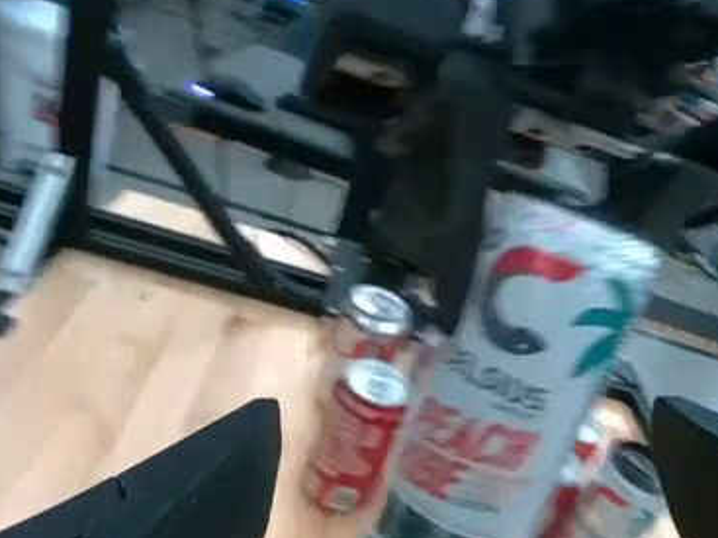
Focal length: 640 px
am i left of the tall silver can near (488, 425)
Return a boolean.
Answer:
True
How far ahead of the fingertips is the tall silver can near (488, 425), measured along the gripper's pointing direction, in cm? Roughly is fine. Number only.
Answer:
8
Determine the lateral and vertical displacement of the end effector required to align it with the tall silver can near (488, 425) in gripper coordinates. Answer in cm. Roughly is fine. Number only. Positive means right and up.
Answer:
[1, -5]
